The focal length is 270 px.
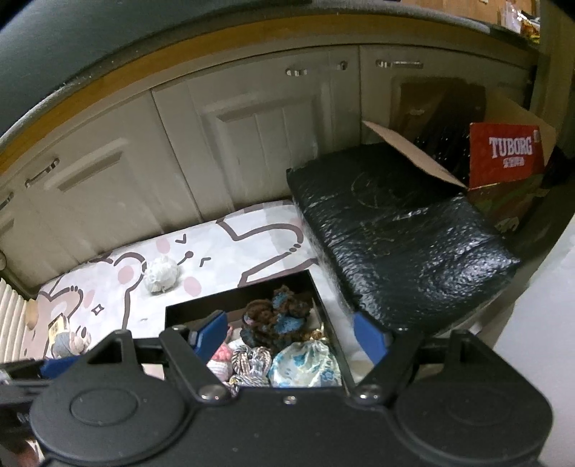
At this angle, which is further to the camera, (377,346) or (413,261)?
(413,261)

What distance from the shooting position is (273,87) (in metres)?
0.381

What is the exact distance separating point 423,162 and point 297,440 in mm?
408

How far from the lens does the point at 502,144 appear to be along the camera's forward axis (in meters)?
0.336

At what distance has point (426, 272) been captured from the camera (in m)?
0.298

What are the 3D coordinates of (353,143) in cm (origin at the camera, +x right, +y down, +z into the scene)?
(12.1, -21.3, 50.2)

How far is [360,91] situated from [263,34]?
0.212 m

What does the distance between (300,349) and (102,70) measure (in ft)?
1.545

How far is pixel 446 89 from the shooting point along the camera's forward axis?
0.433 metres

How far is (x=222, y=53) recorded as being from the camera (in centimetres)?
30.5

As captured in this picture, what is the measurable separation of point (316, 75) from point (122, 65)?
310mm

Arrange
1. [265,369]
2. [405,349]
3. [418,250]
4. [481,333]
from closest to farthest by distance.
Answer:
[405,349] → [265,369] → [418,250] → [481,333]

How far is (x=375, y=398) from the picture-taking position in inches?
2.06

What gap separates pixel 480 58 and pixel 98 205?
89.8 centimetres

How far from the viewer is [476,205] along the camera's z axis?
38.4 centimetres

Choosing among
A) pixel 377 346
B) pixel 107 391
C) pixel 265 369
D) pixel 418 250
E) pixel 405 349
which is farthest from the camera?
pixel 418 250

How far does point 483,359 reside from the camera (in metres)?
0.065

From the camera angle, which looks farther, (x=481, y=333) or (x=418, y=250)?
(x=481, y=333)

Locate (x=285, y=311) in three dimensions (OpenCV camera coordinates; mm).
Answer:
(-9, 71, 298)

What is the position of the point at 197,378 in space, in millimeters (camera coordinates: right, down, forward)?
(-25, 34, 61)

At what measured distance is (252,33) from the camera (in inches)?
11.18

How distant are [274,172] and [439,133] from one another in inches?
14.99

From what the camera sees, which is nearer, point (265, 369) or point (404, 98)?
point (265, 369)
